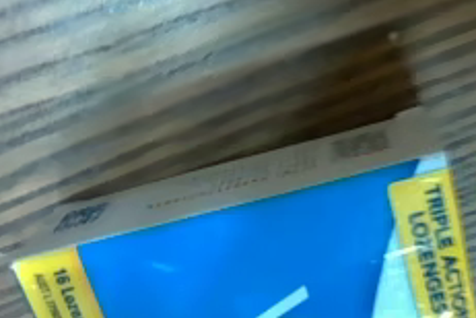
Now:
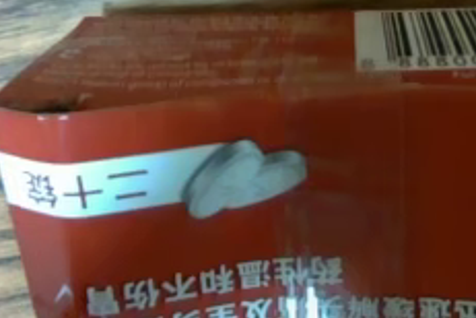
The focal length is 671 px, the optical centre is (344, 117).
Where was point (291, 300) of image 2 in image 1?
out of view
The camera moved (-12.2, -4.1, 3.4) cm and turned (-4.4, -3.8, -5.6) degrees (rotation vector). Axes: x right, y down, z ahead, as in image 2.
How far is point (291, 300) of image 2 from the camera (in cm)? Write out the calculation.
In image 1: out of view, so can't triangulate
Depth by eye ≈ 6.5 cm
